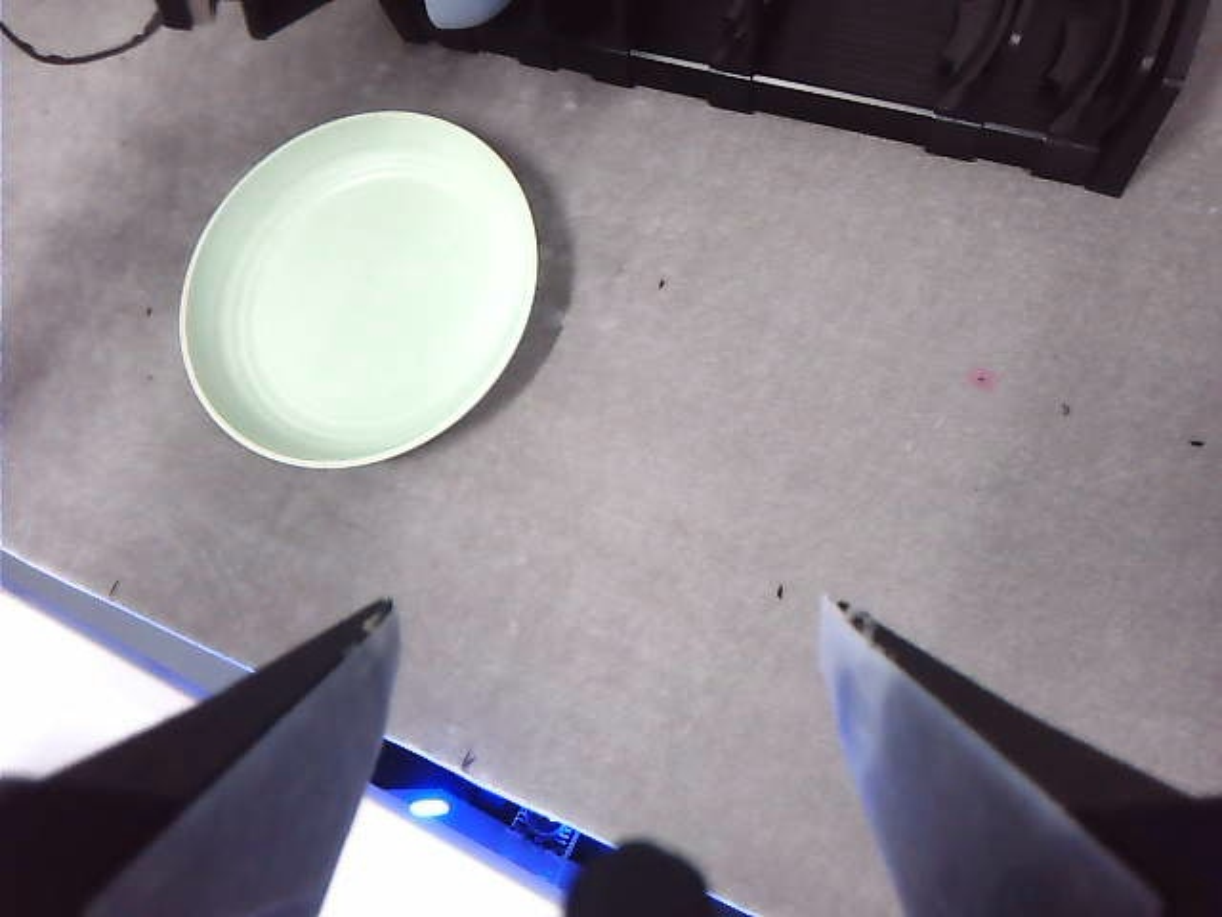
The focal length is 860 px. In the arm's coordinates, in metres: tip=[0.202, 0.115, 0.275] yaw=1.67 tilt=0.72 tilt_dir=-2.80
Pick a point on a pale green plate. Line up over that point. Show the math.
Pale green plate: pixel (358, 291)
Spot straight below the gripper: (740, 701)
Offset right in the picture ≈ -0.202 m
Offset up in the picture ≈ 0.214 m
Picture right, in the arm's axes = (cos(yaw), sin(yaw)) = (cos(1.67), sin(1.67)) = (-0.099, 0.995)
Picture up, in the arm's axes = (-sin(yaw), cos(yaw)) = (-0.995, -0.099)
Move = offset right × picture right + offset up × picture up = -0.202 × (-0.099, 0.995) + 0.214 × (-0.995, -0.099) = (-0.193, -0.222) m
Goal = tip + move = (0.202, 0.115) + (-0.193, -0.222) = (0.009, -0.107) m
Distance to move = √((-0.193)² + (-0.222)²) = 0.294 m
Lined up to begin with (within 0.02 m)? 0.294 ≥ 0.02, so no
